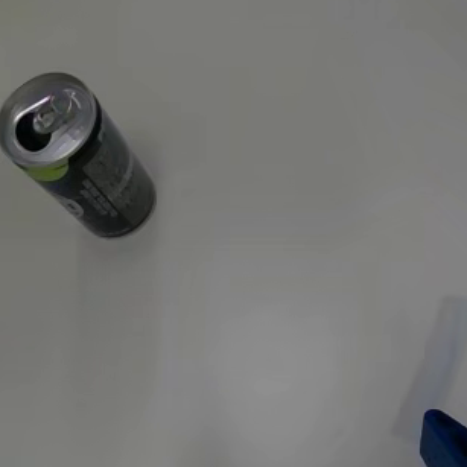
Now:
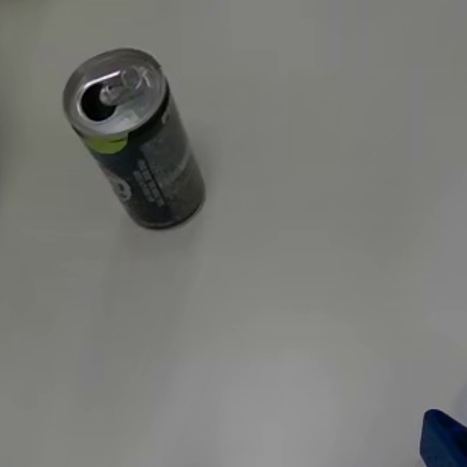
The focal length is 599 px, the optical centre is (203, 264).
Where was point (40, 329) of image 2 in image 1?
[21, 355]
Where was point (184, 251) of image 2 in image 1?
[146, 254]
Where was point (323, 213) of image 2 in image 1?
[272, 193]
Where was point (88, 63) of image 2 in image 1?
[16, 93]
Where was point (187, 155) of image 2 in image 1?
[131, 163]
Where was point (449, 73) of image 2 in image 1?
[369, 33]
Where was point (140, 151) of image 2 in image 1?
[83, 172]
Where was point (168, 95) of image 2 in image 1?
[99, 112]
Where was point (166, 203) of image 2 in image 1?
[119, 212]
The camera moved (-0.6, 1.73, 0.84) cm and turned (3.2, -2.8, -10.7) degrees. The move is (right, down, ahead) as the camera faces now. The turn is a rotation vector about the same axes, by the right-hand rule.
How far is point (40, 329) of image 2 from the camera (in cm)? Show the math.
Match in image 1: (21, 355)
Lens distortion: small
With the camera's turn undone = (21, 355) rotated by (-3.2, 2.8, 10.7) degrees = (34, 355)
Parallax in y = 355 - 329 = 26 px
Pixels from centre = 355 - 264 = 91 px
Depth = (focal length * move down - pixels from centre * move ahead) / parallax = (599 * 1.73 - 91 * 0.84) / 26 = (1036.27 - 76.44) / 26 = 959.83 / 26 = 36.9 cm
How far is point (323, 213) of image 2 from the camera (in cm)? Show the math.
Match in image 1: (272, 193)
Lens distortion: small
With the camera's turn undone = (272, 193) rotated by (-3.2, 2.8, 10.7) degrees = (310, 243)
Parallax in y = 243 - 213 = 30 px
Pixels from centre = 243 - 264 = -21 px
Depth = (focal length * move down - pixels from centre * move ahead) / parallax = (599 * 1.73 - (-21) * 0.84) / 30 = (1036.27 - (-17.64)) / 30 = 1053.91 / 30 = 35.1 cm
